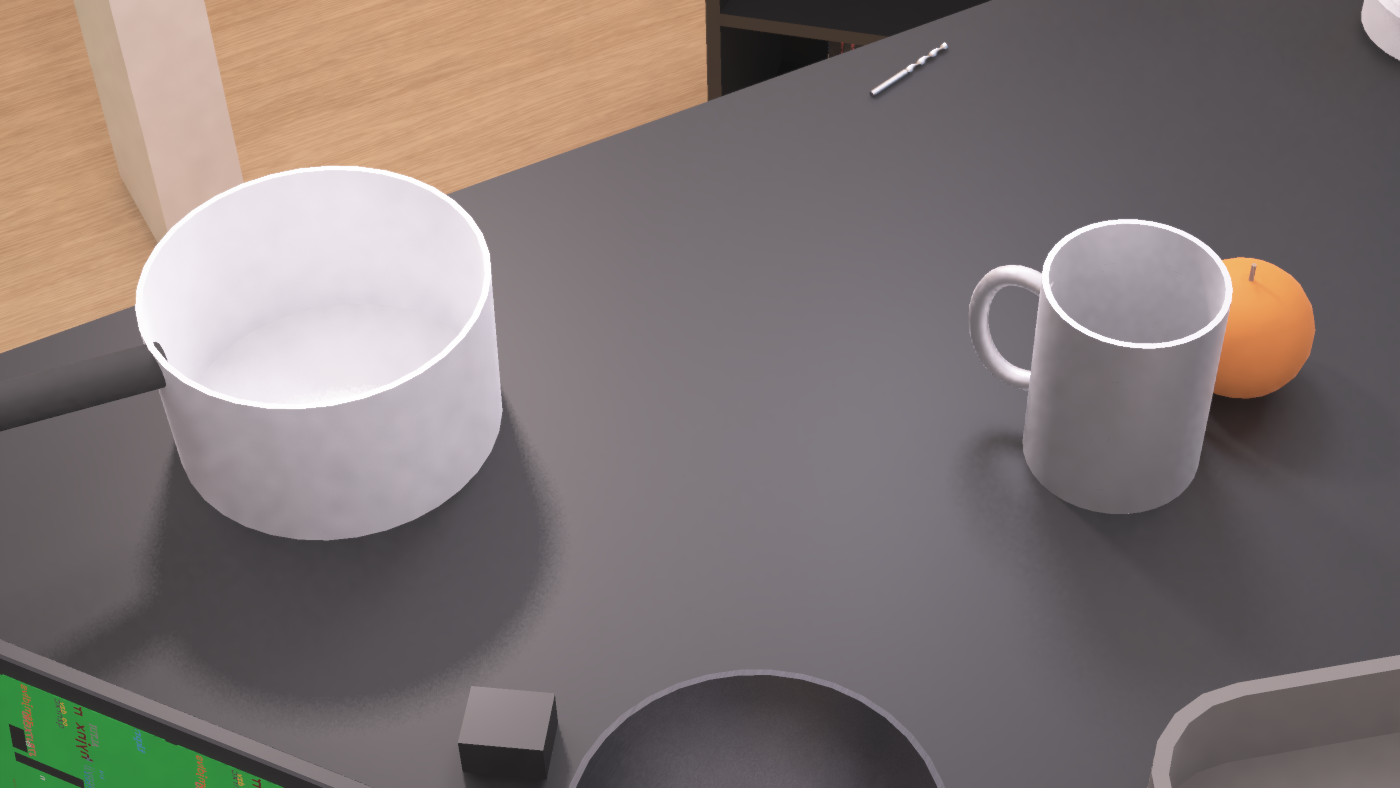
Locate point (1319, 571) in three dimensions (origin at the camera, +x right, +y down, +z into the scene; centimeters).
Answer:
(29.3, 8.4, 108.2)

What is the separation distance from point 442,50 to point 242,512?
188.1cm

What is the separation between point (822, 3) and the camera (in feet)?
8.083

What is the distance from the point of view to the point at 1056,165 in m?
1.290

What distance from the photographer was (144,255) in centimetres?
266.1

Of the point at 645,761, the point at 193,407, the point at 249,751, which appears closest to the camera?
the point at 249,751

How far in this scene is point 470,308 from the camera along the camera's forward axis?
117.3 cm

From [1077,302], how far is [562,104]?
1.785 meters

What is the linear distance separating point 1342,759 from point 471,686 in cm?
38.5

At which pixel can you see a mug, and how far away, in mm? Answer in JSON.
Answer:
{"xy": [1105, 390], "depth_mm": 1052}

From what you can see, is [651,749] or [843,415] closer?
[651,749]

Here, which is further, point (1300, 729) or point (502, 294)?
point (502, 294)

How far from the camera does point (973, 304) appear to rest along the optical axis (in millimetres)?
1113

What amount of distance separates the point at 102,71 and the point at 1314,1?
1575 mm

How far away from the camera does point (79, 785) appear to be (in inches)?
33.23

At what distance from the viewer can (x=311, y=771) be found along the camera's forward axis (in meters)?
0.785

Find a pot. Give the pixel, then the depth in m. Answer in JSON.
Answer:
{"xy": [305, 332], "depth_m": 1.204}

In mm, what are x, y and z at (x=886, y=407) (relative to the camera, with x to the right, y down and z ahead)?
(95, 7, 1162)

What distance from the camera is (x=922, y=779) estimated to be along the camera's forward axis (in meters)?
0.957
